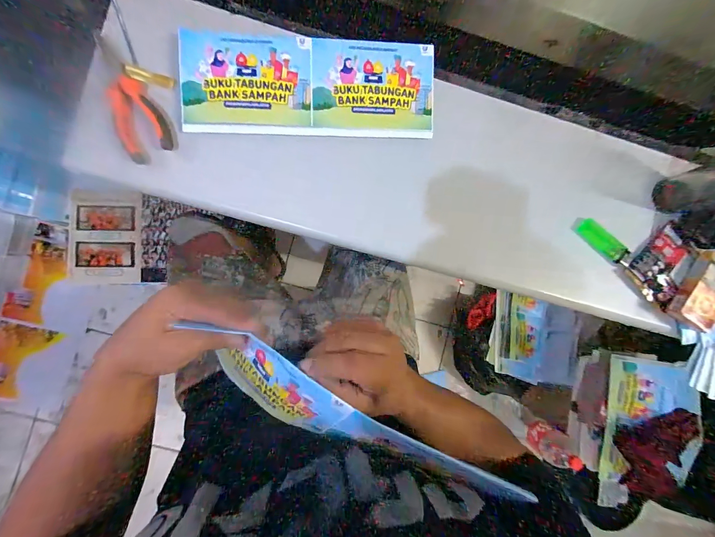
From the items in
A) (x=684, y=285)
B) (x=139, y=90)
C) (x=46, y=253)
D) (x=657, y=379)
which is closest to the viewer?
(x=139, y=90)

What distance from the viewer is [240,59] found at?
1.201 feet

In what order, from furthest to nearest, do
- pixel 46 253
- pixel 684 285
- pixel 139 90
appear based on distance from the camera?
pixel 46 253 → pixel 684 285 → pixel 139 90

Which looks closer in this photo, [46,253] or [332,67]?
[332,67]

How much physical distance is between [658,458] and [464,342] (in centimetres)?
50.7

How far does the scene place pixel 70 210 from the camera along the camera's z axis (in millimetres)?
958

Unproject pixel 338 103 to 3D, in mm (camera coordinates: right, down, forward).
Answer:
(-24, -207, 382)

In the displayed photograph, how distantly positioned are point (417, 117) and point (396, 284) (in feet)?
0.802

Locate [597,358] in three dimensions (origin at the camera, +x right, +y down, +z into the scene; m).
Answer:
(0.633, 0.236, 0.803)

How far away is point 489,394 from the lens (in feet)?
3.452

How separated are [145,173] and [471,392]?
1.069 m

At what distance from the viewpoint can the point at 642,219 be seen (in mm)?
434

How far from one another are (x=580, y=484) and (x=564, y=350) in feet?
1.192

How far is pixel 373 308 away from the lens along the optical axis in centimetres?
46.8

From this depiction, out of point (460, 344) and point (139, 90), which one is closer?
point (139, 90)

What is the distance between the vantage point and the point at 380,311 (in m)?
0.467

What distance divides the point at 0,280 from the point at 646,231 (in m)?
1.561

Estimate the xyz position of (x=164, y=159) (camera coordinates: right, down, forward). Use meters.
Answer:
(-0.241, -0.136, 0.380)

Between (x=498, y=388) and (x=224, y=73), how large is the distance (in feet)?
3.584

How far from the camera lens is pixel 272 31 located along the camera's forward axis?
37.9 cm

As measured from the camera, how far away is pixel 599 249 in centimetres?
42.6

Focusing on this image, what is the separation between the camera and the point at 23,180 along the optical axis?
85.3cm

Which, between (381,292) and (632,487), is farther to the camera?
(632,487)
